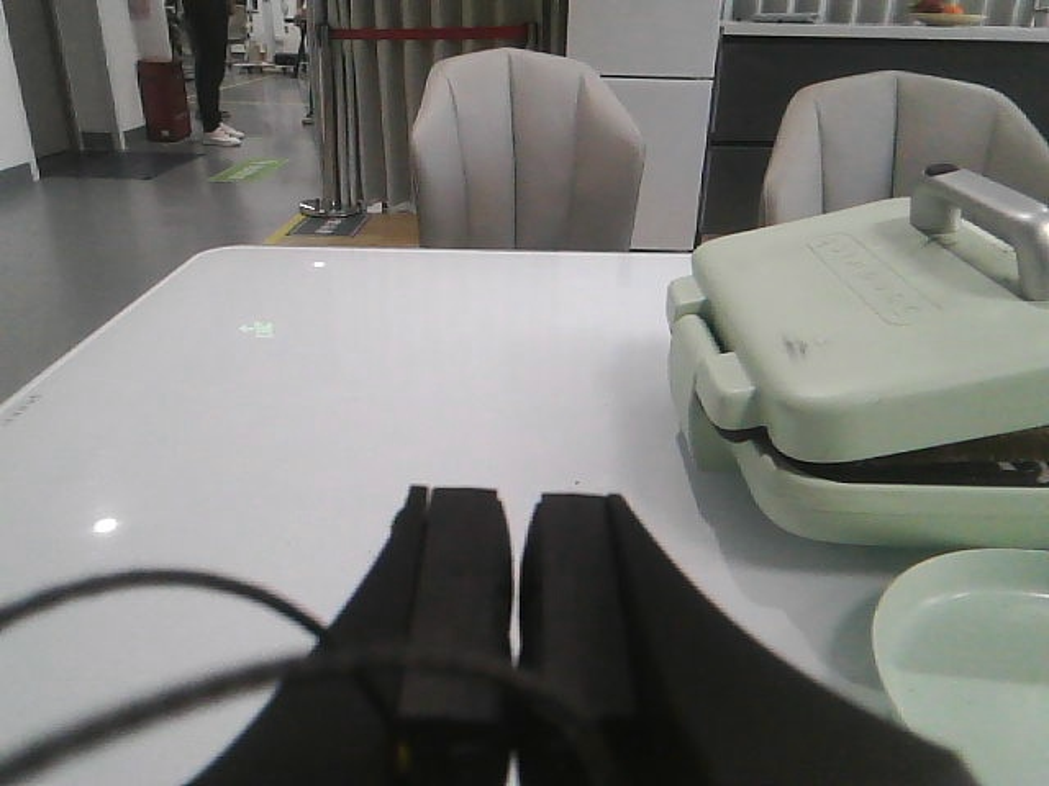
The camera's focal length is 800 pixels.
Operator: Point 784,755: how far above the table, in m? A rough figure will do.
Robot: 0.21 meters
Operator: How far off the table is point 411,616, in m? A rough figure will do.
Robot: 0.20 meters
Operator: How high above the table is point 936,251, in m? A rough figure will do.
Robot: 0.13 meters
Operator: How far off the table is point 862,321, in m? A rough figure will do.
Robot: 0.11 meters
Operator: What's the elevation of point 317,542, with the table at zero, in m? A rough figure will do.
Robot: 0.00 meters
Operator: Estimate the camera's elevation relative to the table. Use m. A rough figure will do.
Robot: 0.26 meters
